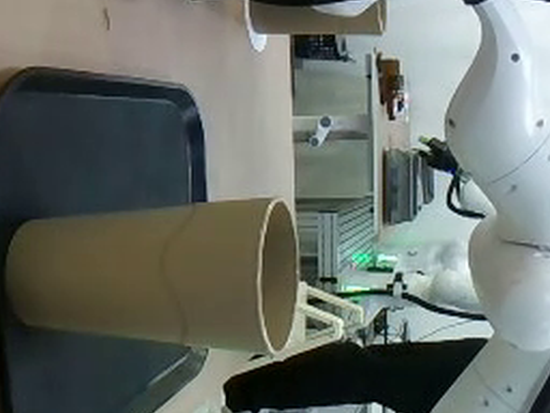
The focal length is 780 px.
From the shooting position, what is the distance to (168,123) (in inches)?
27.98

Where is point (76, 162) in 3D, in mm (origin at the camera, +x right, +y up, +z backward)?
(-137, 33, -532)

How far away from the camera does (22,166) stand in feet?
1.51

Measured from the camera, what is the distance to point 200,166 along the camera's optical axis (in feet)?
2.52

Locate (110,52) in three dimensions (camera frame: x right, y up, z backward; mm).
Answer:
(-127, 123, -597)

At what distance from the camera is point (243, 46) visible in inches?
39.13

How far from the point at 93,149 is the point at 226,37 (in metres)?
0.39

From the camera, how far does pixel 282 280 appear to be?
455 millimetres

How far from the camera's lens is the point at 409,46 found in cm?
316.5

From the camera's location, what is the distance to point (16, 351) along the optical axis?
17.53 inches

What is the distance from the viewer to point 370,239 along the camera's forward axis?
2.75 meters

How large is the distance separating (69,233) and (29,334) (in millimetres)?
83

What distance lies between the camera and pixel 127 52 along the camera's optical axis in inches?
24.68

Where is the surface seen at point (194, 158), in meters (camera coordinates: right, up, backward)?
(-0.079, 0.049, -0.766)
